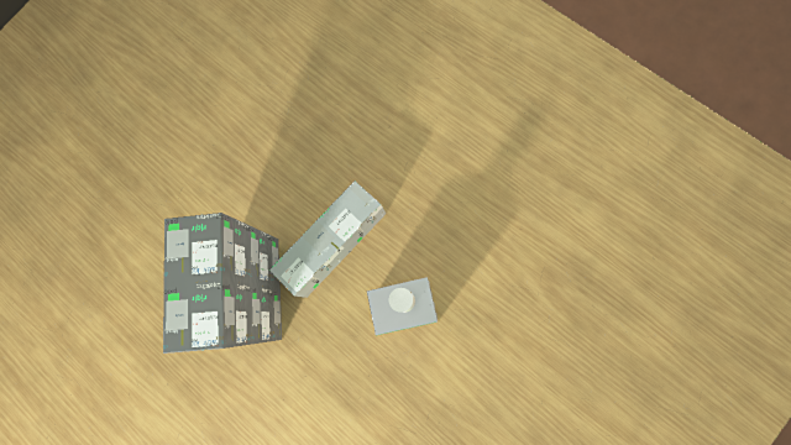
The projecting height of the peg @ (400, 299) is 0.033 m.
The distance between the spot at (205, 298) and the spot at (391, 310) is 0.167 m.
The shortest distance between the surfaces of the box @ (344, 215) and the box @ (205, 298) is 0.005 m.
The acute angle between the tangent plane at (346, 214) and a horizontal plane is 0 degrees.
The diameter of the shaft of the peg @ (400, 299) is 0.022 m.
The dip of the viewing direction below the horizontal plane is 78 degrees.
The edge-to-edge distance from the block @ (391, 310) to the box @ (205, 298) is 0.108 m.
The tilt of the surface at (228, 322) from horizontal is 88 degrees.
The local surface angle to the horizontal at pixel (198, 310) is 0 degrees.
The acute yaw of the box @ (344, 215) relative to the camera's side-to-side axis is 47 degrees.
